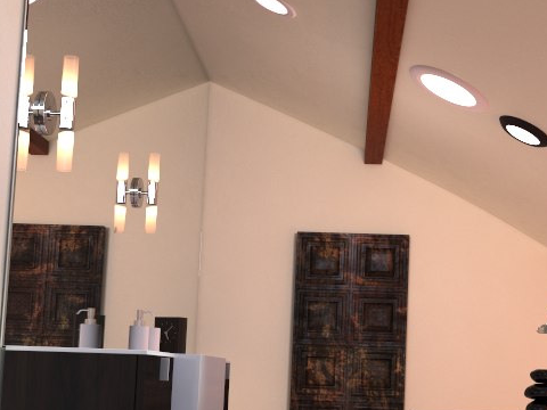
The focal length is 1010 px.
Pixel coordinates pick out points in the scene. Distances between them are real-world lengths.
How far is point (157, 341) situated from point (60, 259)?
89 cm

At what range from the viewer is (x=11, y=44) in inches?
106

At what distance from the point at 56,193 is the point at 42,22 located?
490 millimetres

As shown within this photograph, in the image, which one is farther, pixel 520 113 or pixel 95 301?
pixel 520 113

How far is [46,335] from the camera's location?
2944 millimetres

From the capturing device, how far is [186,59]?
5255 millimetres

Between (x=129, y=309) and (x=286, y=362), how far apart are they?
6.17 ft

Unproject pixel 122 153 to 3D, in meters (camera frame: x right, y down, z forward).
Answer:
(-0.57, -0.19, 3.87)

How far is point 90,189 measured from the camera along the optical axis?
11.2ft

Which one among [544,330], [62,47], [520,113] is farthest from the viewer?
[520,113]

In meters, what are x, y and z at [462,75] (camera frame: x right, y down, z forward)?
(0.73, -0.50, 3.91)

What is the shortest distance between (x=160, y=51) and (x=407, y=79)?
1110 mm

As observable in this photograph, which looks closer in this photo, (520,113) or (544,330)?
(544,330)

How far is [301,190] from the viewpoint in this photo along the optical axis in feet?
19.4

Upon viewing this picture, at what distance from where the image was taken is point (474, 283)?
5.73m

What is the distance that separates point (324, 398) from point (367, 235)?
3.15 ft

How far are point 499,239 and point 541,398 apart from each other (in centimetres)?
169

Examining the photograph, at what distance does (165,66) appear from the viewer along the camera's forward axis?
15.4ft

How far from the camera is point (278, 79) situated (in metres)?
5.32

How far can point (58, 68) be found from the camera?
305 cm

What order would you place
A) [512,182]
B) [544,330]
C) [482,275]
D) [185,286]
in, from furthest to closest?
1. [482,275]
2. [185,286]
3. [512,182]
4. [544,330]

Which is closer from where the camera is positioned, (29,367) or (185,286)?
(29,367)

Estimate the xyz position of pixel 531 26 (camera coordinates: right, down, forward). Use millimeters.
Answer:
(805, -554, 3167)
